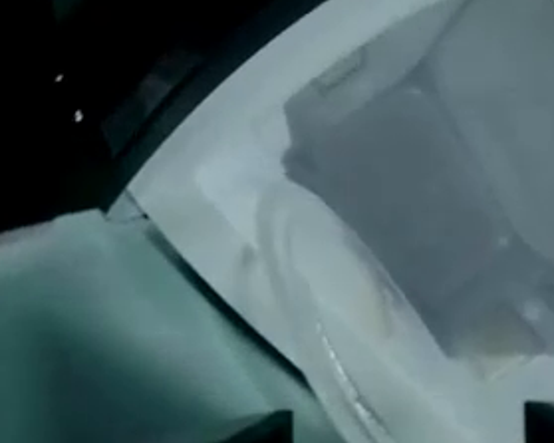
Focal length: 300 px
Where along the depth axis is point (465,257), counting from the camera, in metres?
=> 0.361
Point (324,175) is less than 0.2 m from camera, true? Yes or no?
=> no
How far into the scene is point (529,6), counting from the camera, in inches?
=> 3.8
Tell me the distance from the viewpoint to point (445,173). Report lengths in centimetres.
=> 34.6
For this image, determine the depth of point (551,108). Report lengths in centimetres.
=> 12.7
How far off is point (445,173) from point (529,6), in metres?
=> 0.274
